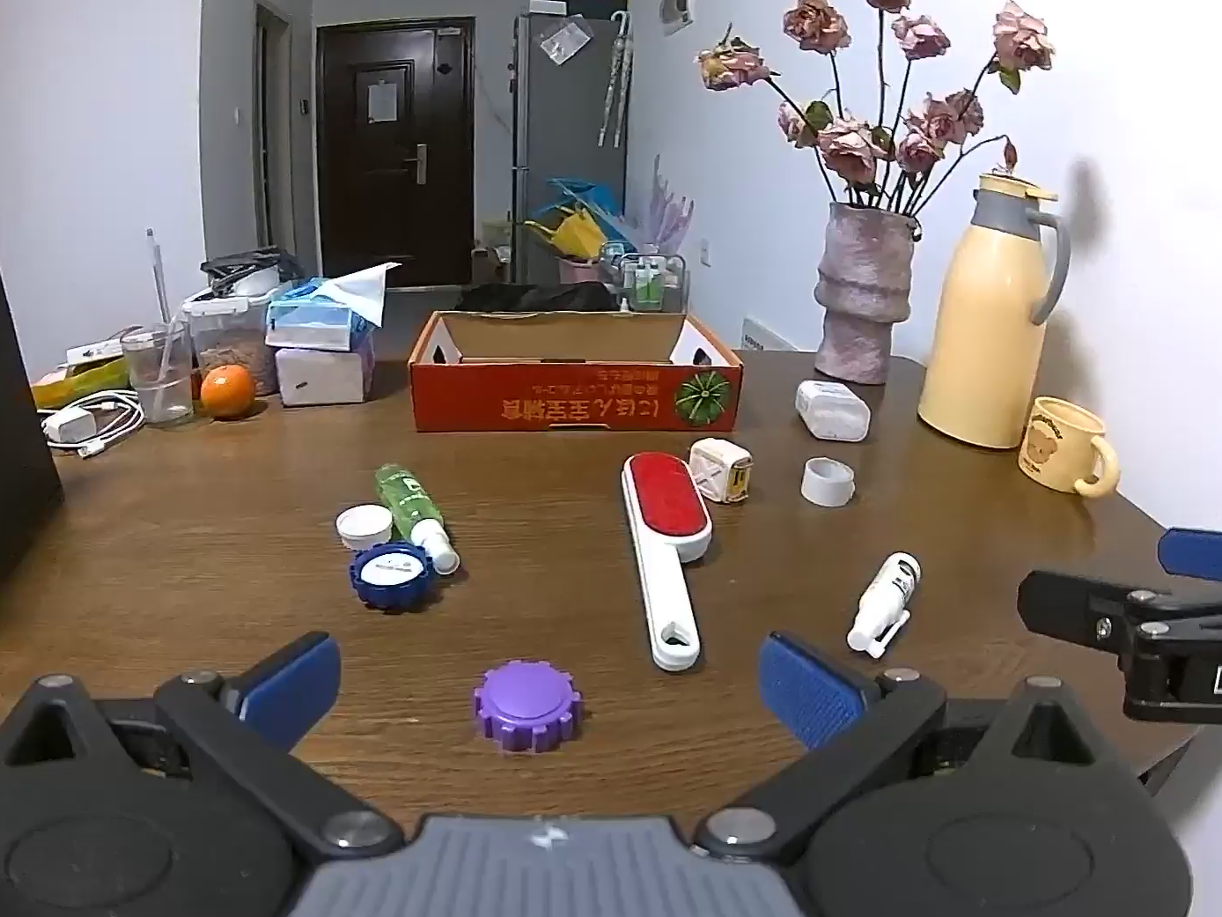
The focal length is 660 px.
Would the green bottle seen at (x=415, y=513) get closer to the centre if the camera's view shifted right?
no
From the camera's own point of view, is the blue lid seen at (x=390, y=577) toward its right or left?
left
